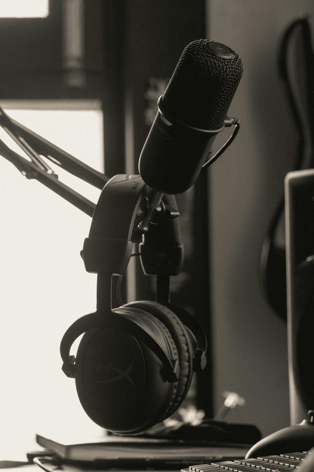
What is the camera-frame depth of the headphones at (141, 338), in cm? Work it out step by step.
Opposite edges: (164, 203), (112, 431)
True size across the line of sight ~ 16.9 cm
Size in pixels = sqrt((164 - 112)**2 + (431 - 203)**2) = 234 px
Focal length ~ 1620 px
Distance from the camera = focal length * true size / size in pixels = 1620 * 16.9 / 234 = 117.0 cm
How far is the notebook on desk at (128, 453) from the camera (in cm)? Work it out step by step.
Opposite edges: (39, 445), (246, 452)
True size across the line of sight ~ 17.2 cm
Size in pixels = sqrt((246 - 39)**2 + (452 - 445)**2) = 207 px
Distance from the camera = focal length * true size / size in pixels = 1620 * 17.2 / 207 = 134.6 cm
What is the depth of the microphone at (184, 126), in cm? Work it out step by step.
Opposite edges: (230, 48), (158, 192)
True size across the line of sight ~ 11.3 cm
Size in pixels = sqrt((230 - 158)**2 + (192 - 48)**2) = 161 px
Distance from the camera = focal length * true size / size in pixels = 1620 * 11.3 / 161 = 113.7 cm
